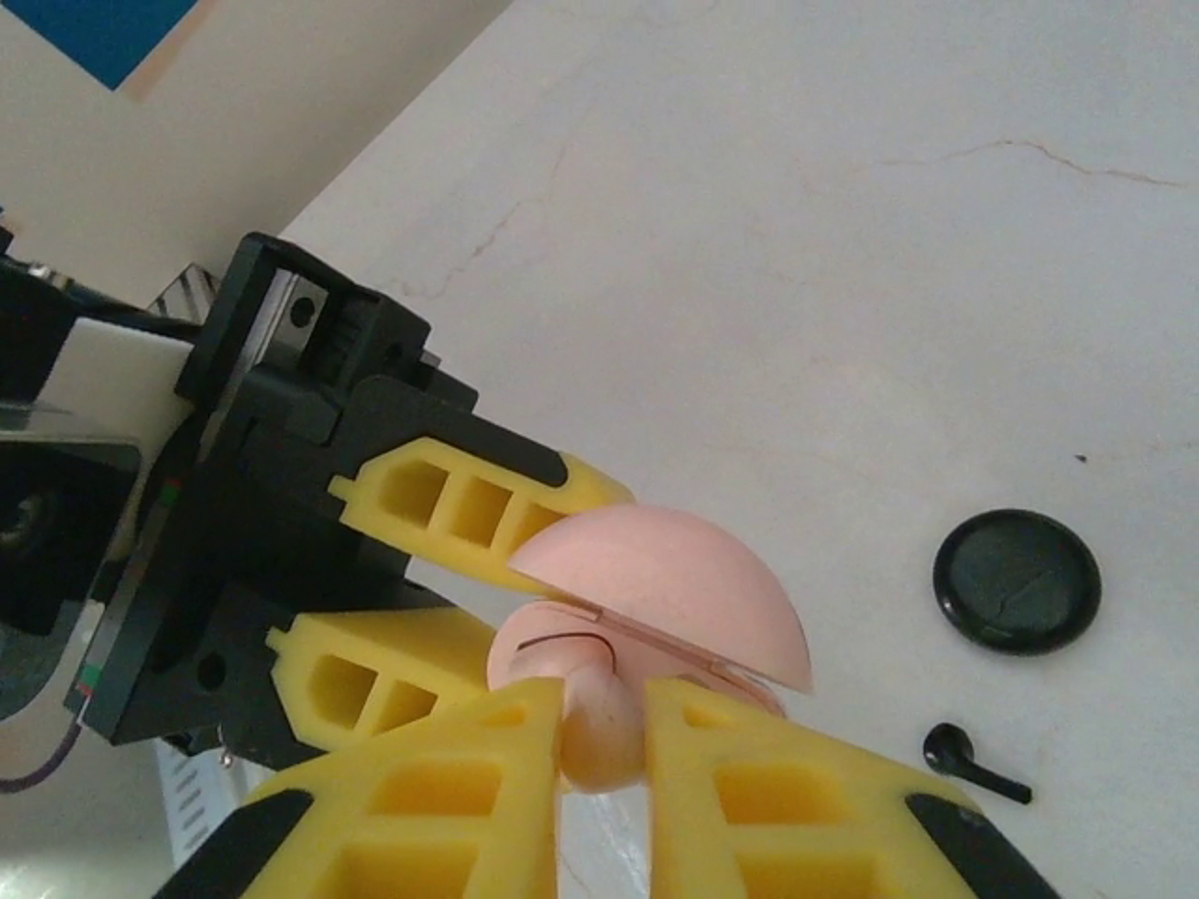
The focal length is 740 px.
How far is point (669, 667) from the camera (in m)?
0.10
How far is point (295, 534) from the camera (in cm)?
14.4
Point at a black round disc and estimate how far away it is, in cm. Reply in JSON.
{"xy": [1018, 589], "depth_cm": 24.0}
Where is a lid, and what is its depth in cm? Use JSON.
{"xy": [664, 572], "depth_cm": 9.9}
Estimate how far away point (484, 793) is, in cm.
7.1
